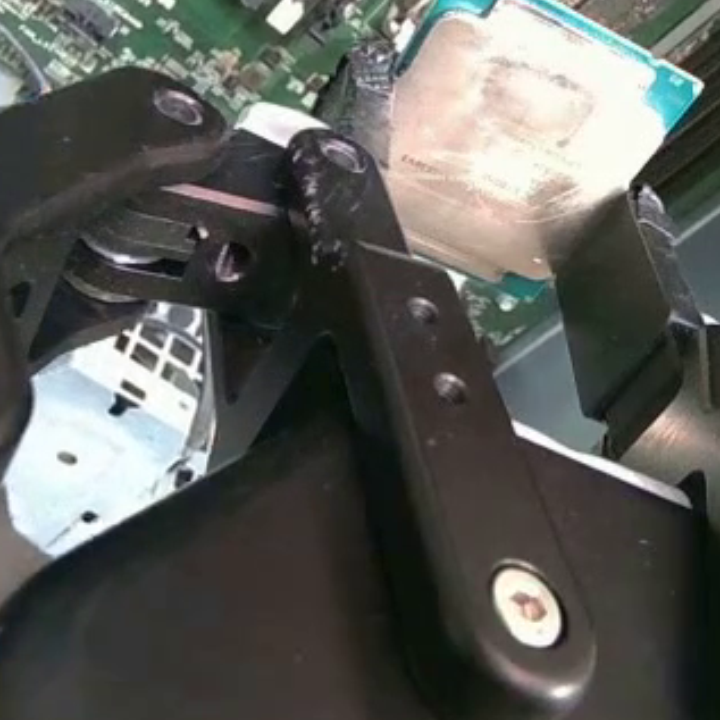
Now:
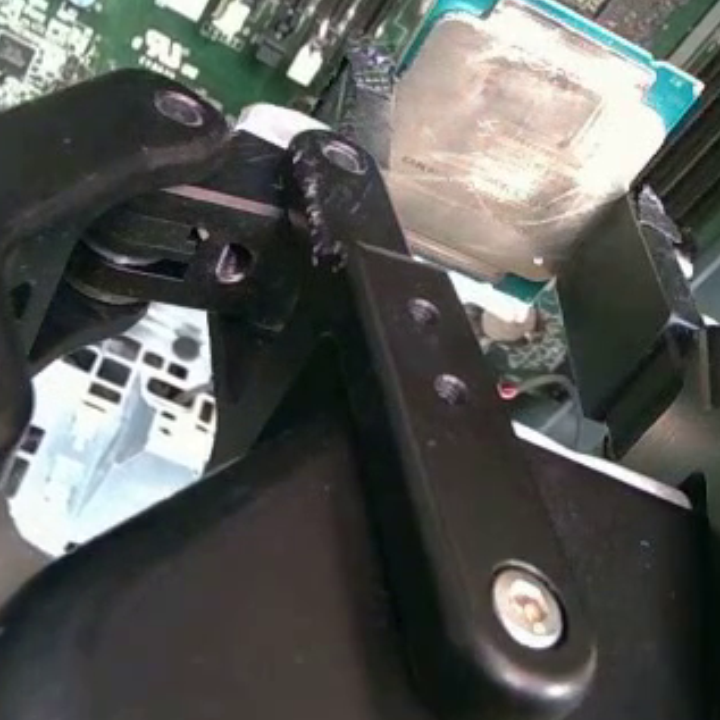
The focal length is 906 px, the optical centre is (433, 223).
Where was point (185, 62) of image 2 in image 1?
out of view
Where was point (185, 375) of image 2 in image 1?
hidden
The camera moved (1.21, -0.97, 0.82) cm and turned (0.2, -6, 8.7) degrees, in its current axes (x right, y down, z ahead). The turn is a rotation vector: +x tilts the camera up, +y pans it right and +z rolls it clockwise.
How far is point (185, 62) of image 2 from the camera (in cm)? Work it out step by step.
Same point in image 1: out of view, so can't triangulate
Depth ≈ 26.8 cm
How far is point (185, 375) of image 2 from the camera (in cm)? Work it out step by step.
Same point in image 1: hidden, so can't triangulate
Depth ≈ 34.0 cm
